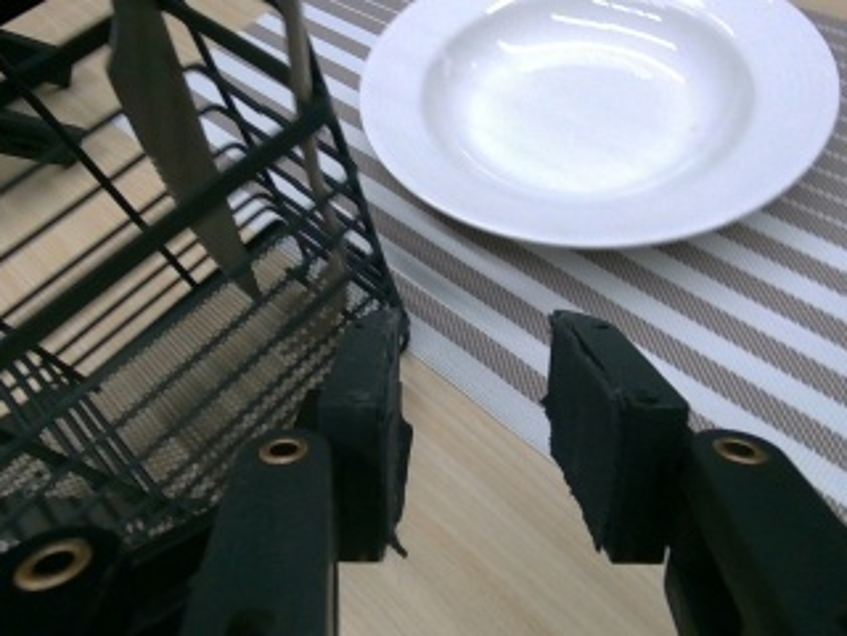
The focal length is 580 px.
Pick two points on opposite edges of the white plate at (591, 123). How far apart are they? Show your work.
Real size ≈ 19.4 cm
Opposite edges: (363, 124), (832, 124)
Size in pixels = 832 − 363 = 469 px
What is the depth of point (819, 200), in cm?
25.2
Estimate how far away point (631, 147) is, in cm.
27.2
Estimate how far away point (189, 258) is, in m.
0.281
